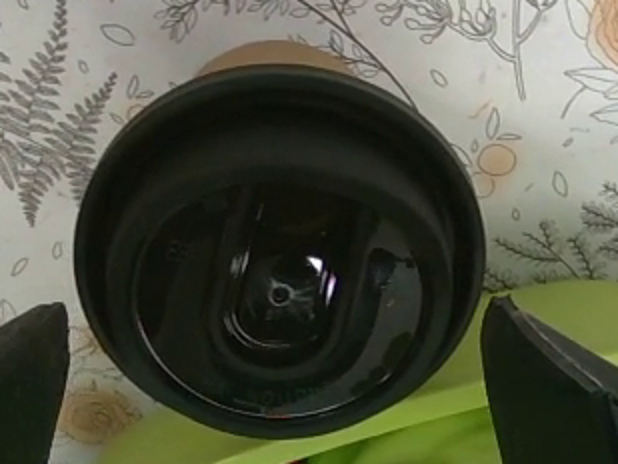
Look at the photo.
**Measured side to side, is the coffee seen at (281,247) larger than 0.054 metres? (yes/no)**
Yes

